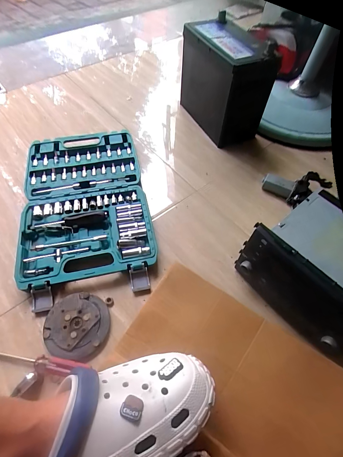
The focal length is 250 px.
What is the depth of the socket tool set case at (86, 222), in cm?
53.4
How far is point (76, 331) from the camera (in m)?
0.408
